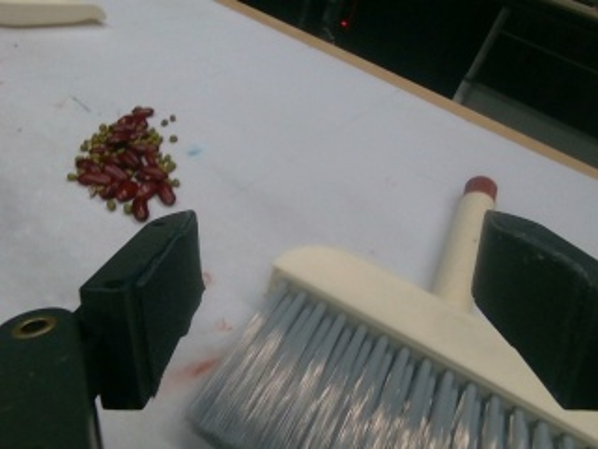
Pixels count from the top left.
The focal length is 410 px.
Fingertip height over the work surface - 7.8 cm
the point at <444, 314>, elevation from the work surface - 2.4 cm
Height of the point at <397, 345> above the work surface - 1.6 cm
